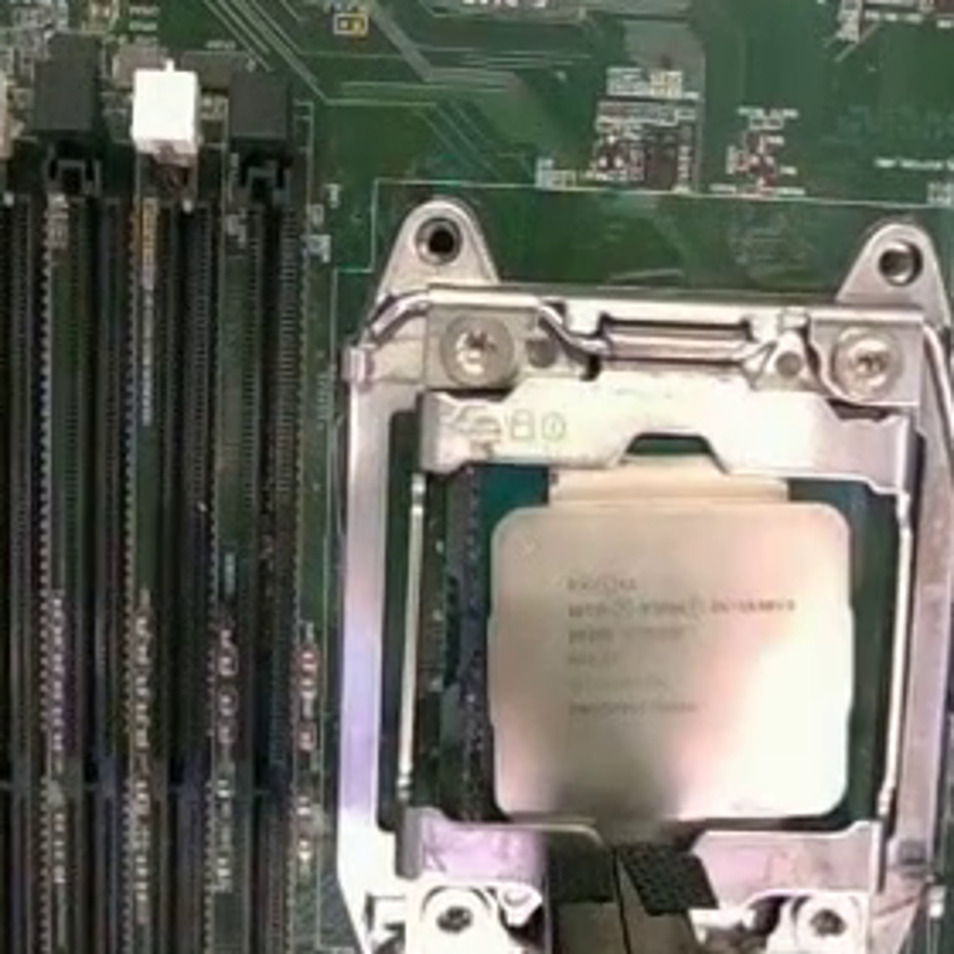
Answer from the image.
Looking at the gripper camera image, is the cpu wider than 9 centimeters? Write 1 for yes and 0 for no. 0
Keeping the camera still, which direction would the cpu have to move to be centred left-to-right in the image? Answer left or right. left
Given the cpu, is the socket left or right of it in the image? left
